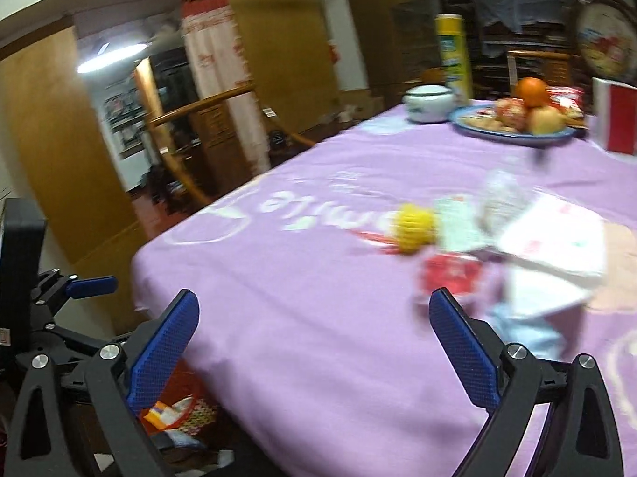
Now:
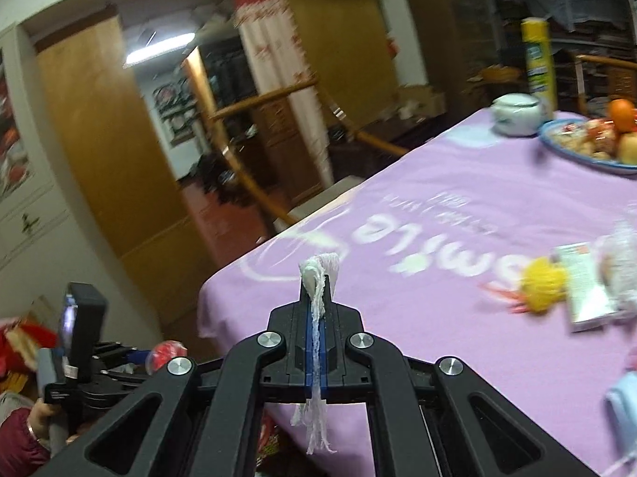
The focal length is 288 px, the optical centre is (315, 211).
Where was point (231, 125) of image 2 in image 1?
[178, 134]
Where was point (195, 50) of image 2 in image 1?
[145, 60]
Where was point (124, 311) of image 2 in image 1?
[79, 315]
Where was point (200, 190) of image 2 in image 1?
[150, 200]
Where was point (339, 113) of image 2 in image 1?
[271, 114]
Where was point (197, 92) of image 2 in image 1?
[146, 102]
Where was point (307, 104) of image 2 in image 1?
[247, 110]
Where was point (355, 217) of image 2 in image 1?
[262, 194]
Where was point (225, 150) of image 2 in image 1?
[164, 151]
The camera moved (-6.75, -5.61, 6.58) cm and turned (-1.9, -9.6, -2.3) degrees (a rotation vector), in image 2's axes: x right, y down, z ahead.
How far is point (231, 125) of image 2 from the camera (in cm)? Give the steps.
Match in image 1: (178, 134)
Lens distortion: too large to triangulate
Depth by eye ≈ 364.5 cm
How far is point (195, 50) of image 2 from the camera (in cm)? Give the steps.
Match in image 1: (145, 60)
Lens distortion: too large to triangulate
Depth by eye ≈ 303.5 cm
